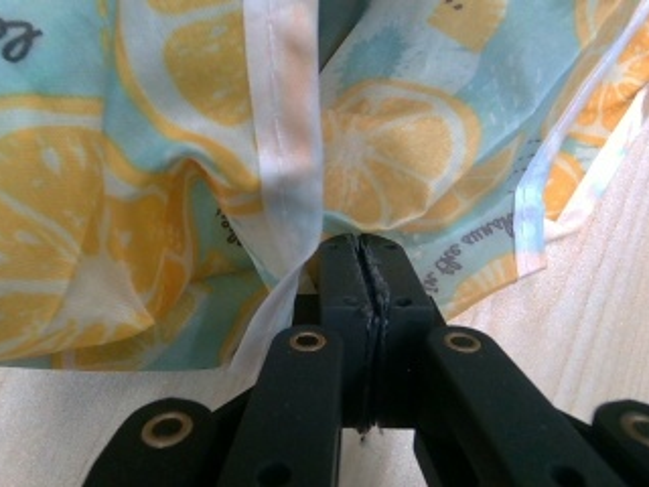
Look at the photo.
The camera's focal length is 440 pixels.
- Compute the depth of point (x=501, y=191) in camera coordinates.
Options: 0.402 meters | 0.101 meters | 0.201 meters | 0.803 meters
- 0.101 meters
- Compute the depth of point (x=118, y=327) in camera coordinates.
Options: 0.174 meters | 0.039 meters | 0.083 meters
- 0.083 meters
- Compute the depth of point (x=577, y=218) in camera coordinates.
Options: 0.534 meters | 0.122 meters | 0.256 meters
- 0.122 meters
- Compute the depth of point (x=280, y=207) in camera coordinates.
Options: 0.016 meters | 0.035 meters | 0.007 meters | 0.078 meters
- 0.078 meters
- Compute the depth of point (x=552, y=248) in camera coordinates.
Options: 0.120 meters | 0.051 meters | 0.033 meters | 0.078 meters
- 0.120 meters
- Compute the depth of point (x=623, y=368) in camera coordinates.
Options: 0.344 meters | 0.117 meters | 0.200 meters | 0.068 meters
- 0.117 meters
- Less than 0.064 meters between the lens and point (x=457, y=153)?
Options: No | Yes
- No
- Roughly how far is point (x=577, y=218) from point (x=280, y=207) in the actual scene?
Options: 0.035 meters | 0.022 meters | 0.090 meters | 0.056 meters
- 0.090 meters
